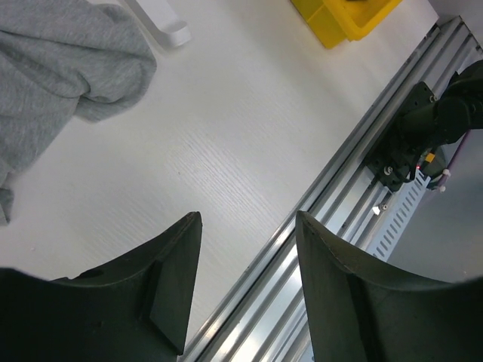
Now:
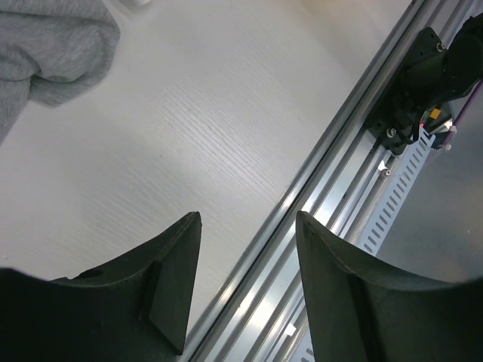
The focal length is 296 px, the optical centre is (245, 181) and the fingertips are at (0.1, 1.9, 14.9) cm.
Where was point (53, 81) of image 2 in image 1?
[96, 101]
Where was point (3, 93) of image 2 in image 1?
[56, 107]
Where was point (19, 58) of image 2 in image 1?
[76, 80]
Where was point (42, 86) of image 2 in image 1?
[86, 105]
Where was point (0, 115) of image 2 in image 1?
[49, 125]
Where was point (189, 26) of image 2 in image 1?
[213, 66]
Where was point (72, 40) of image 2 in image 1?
[118, 69]
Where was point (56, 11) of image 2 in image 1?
[109, 46]
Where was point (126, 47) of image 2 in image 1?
[159, 79]
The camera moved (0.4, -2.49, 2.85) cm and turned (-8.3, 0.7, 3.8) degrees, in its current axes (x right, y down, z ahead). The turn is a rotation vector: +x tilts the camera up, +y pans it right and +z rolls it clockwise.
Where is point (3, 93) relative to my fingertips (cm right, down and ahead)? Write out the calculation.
Same point in image 1: (56, 107)
Lens distortion: small
With the camera's turn undone = (56, 107) rotated by (8.3, -0.7, -3.8) degrees = (36, 72)
Shift in x = 36 - 3 = 33 px
Pixels from centre = 36 - 245 = -209 px
Depth = (focal length · move right - pixels from centre · move ahead) / shift = (296 · 0.4 - (-209) · 2.85) / 33 = (118.4 - (-595.65)) / 33 = 714.05 / 33 = 21.6 cm
Right of the camera ≈ -17.9 cm
Down from the camera ≈ -6.5 cm
From the fingertips = (right, down, depth) - fingertips = (-17.9, -6.5, 21.6) - (0.1, 1.9, 14.9) = (-18.0, -8.4, 6.7) cm
If I closed now, would that point be between the fingertips? no
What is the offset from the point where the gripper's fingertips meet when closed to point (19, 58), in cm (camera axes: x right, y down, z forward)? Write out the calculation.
Same point in image 1: (76, 80)
Lens distortion: small
With the camera's turn undone = (76, 80) rotated by (8.3, -0.7, -3.8) degrees = (52, 41)
Shift in x = 52 - 19 = 33 px
Pixels from centre = 52 - 245 = -193 px
Depth = (focal length · move right - pixels from centre · move ahead) / shift = (296 · 0.4 - (-193) · 2.85) / 33 = (118.4 - (-550.05)) / 33 = 668.45 / 33 = 20.3 cm
Right of the camera ≈ -15.7 cm
Down from the camera ≈ -8.5 cm
From the fingertips = (right, down, depth) - fingertips = (-15.7, -8.5, 20.3) - (0.1, 1.9, 14.9) = (-15.8, -10.4, 5.4) cm
If I closed now, would that point be between the fingertips? no
